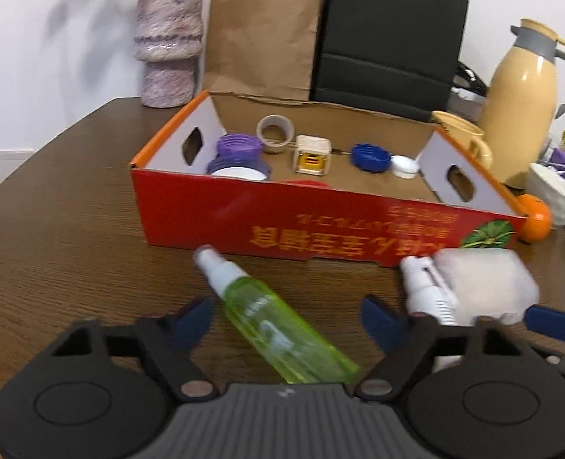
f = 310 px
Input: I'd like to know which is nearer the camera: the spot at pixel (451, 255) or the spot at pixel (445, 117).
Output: The spot at pixel (451, 255).
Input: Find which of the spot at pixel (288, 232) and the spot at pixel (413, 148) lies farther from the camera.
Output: The spot at pixel (413, 148).
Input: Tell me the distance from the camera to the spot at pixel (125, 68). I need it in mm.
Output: About 558 mm.
